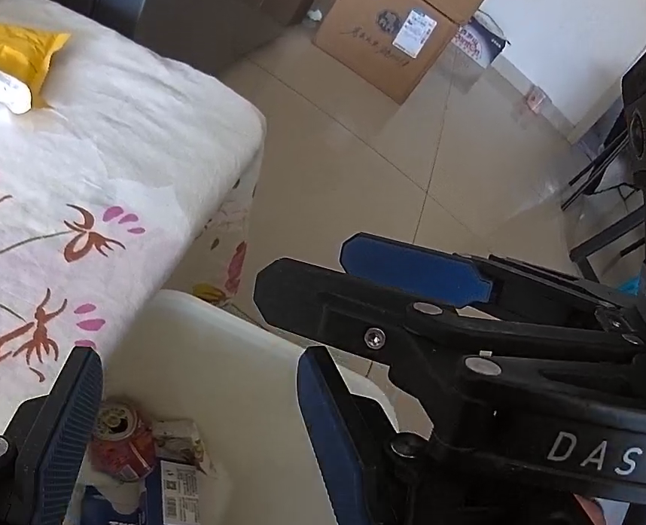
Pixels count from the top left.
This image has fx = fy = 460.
the spot at (282, 148) vs the spot at (329, 30) closest: The spot at (282, 148)
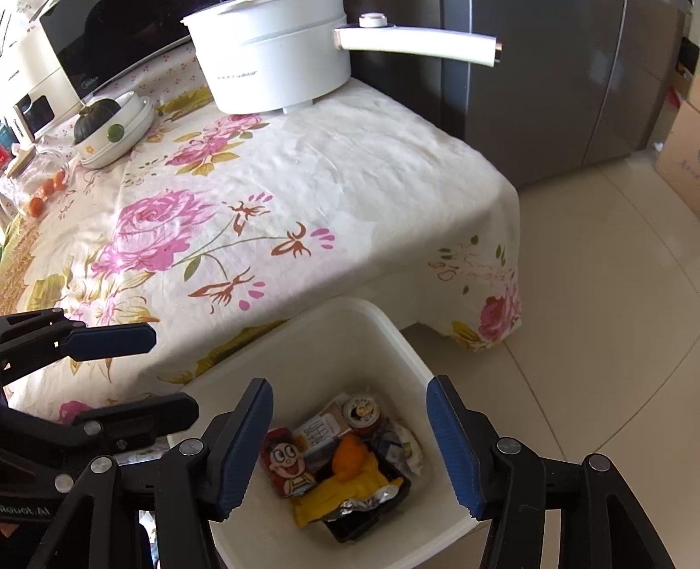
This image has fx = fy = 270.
the spot at (228, 216) vs the spot at (261, 85) closest: The spot at (228, 216)
